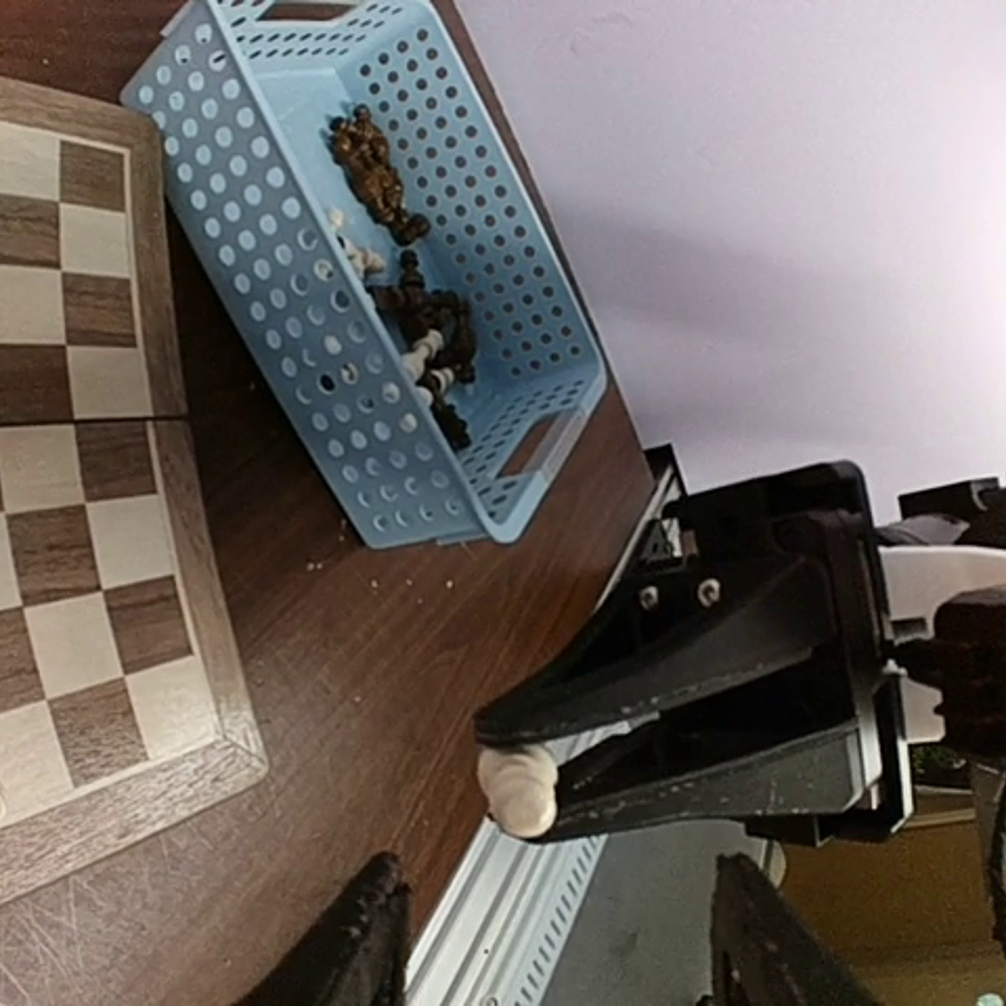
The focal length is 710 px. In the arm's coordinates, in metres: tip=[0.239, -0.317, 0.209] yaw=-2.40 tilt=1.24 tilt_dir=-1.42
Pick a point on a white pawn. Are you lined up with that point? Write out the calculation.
White pawn: at (516, 776)
Where the gripper would land if lowered straight down: (82, 820)
Error right in the picture ~ 0.016 m
Error up in the picture ~ 0.021 m
Picture right, in the arm's axes = (cos(yaw), sin(yaw)) = (cos(-2.40), sin(-2.40)) = (-0.737, -0.675)
Picture up, in the arm's axes = (-sin(yaw), cos(yaw)) = (0.675, -0.737)
Move = error right * picture right + error up * picture up = 0.016 * (-0.737, -0.675) + 0.021 * (0.675, -0.737) = (0.002, -0.026) m
Target = tip + move = (0.239, -0.317) + (0.002, -0.026) = (0.241, -0.343) m
Length of the move = sqrt(0.002**2 + (-0.026)**2) = 0.026 m
Lined up (within 0.02 m)? 0.026 >= 0.02, so no
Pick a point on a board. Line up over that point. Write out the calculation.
Board: at (49, 638)
Where the gripper would land if lowered straight down: (82, 820)
Error right in the picture ~ -0.024 m
Error up in the picture ~ 0.055 m
Picture right, in the arm's axes = (cos(yaw), sin(yaw)) = (cos(-2.40), sin(-2.40)) = (-0.737, -0.675)
Picture up, in the arm's axes = (-sin(yaw), cos(yaw)) = (0.675, -0.737)
Move = error right * picture right + error up * picture up = -0.024 * (-0.737, -0.675) + 0.055 * (0.675, -0.737) = (0.055, -0.024) m
Target = tip + move = (0.239, -0.317) + (0.055, -0.024) = (0.294, -0.341) m
Length of the move = sqrt(0.055**2 + (-0.024)**2) = 0.060 m
Lined up to begin with (within 0.02 m)? 0.060 >= 0.02, so no
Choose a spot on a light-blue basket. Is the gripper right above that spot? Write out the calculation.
Light-blue basket: at (239, 89)
Where the gripper would land if lowered straight down: (82, 820)
Error right in the picture ~ -0.056 m (as if seen from straight overhead; perspective puts the point's pixel right of the landing spot)
Error up in the picture ~ 0.262 m
Picture right, in the arm's axes = (cos(yaw), sin(yaw)) = (cos(-2.40), sin(-2.40)) = (-0.737, -0.675)
Picture up, in the arm's axes = (-sin(yaw), cos(yaw)) = (0.675, -0.737)
Move = error right * picture right + error up * picture up = -0.056 * (-0.737, -0.675) + 0.262 * (0.675, -0.737) = (0.218, -0.155) m
Target = tip + move = (0.239, -0.317) + (0.218, -0.155) = (0.457, -0.472) m
Length of the move = sqrt(0.218**2 + (-0.155)**2) = 0.267 m
Lined up (within 0.02 m)? 0.267 >= 0.02, so no
